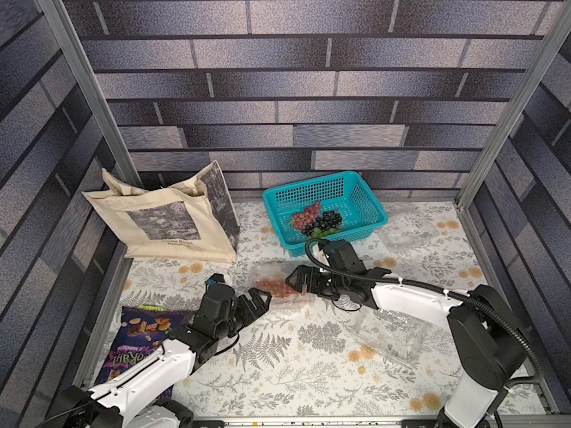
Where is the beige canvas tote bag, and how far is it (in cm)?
(196, 218), 94.9 cm
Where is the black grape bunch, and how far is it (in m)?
(328, 219), 1.133 m
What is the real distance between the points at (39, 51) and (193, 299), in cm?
70.8
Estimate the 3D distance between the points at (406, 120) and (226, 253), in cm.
70.0
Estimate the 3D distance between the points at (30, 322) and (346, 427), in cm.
74.7
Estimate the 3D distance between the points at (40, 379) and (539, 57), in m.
1.441
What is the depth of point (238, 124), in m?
1.044
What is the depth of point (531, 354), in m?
0.424
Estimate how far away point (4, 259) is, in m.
0.658
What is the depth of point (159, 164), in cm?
115.4
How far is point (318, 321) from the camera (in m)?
0.944
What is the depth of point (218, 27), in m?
0.832
